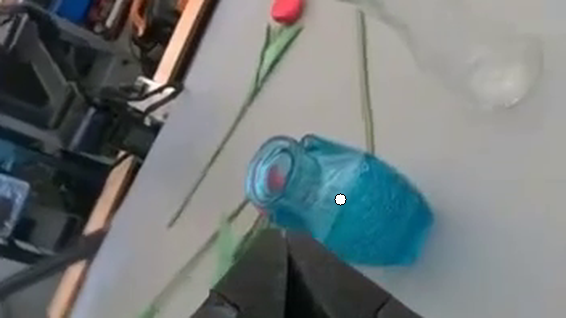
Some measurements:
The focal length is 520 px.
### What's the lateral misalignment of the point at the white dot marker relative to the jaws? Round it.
Right by 5 cm.

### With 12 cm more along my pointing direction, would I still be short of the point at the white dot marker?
Yes.

